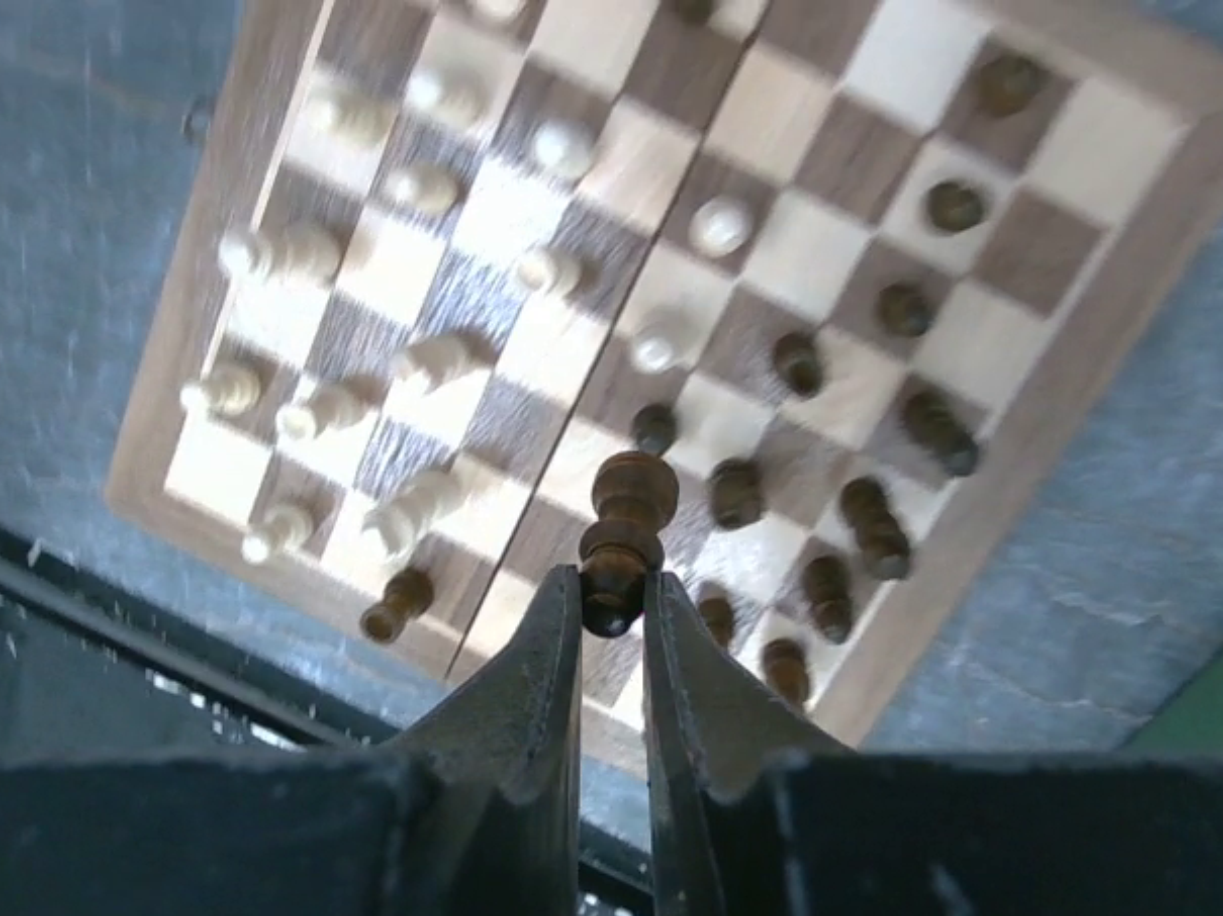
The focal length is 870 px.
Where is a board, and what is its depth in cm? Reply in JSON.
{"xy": [793, 106], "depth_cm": 25.3}
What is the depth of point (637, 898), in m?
0.373
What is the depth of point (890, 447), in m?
0.278
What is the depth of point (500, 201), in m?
0.270
